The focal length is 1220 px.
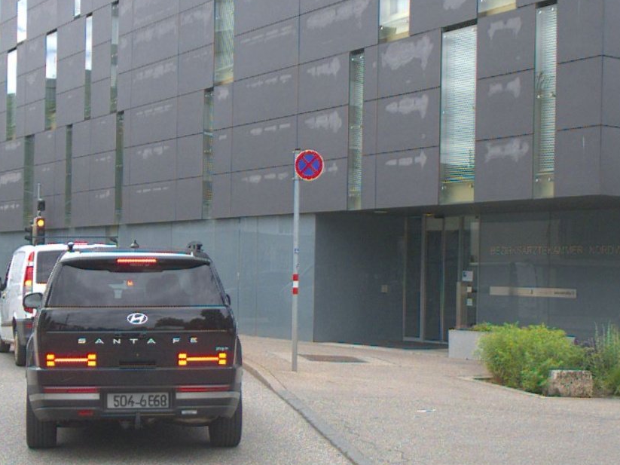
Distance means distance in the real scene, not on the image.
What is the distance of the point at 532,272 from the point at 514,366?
28.3ft

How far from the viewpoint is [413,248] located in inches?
1130

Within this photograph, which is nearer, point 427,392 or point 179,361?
point 179,361

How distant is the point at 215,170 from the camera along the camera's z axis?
30.8 meters

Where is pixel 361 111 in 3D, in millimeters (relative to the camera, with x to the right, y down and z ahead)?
(1068, -2434, 25979)

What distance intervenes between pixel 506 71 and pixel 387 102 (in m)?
3.47

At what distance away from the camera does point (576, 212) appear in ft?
81.5

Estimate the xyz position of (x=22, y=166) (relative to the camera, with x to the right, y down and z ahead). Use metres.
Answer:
(-10.33, -2.30, 43.06)

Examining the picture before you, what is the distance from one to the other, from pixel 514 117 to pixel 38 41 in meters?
24.4

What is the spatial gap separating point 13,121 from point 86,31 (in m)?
7.59

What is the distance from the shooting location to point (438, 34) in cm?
2375

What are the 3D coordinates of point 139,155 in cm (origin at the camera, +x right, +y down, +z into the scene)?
(-489, -212, 3471)

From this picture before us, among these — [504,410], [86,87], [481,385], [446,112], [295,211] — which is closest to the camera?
[504,410]

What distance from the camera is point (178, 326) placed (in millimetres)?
9750

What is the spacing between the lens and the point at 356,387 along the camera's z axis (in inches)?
617

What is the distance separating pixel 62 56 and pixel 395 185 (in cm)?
1883

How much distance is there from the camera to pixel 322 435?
1154 centimetres

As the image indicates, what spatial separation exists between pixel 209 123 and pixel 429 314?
7.68m

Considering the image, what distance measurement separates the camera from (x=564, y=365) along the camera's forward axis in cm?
1697

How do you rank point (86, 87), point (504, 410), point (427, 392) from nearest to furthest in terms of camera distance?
point (504, 410)
point (427, 392)
point (86, 87)

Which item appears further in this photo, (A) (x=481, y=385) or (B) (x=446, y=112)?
(B) (x=446, y=112)

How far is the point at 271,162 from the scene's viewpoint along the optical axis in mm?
28684

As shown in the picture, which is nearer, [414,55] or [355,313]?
[414,55]
